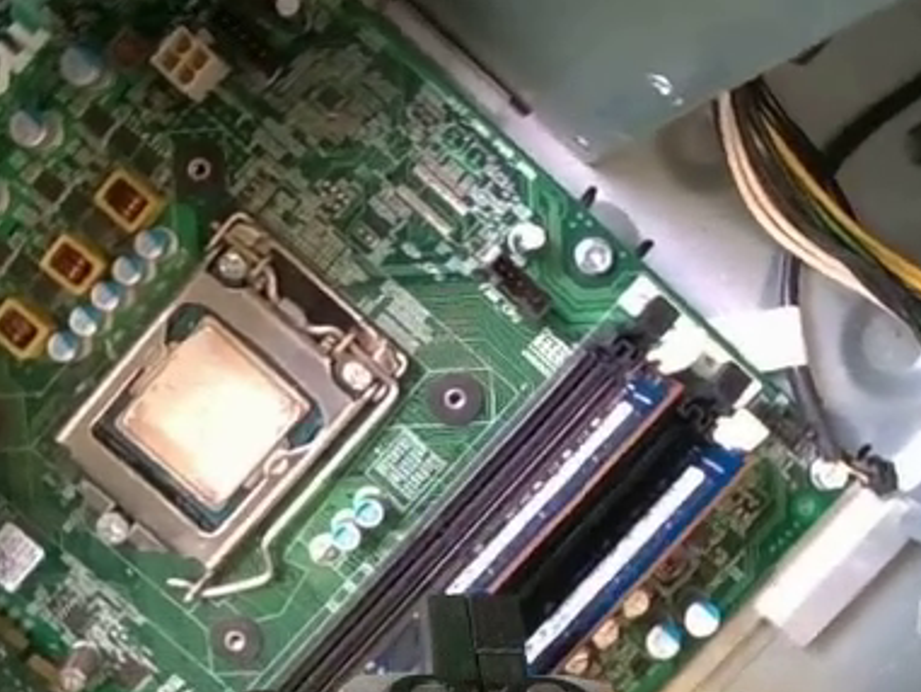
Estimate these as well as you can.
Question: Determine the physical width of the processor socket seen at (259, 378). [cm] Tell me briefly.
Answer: 7 cm or so.

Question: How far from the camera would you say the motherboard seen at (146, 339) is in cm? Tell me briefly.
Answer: About 21 cm.

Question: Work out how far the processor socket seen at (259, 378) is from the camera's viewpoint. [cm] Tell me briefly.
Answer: 21 cm.

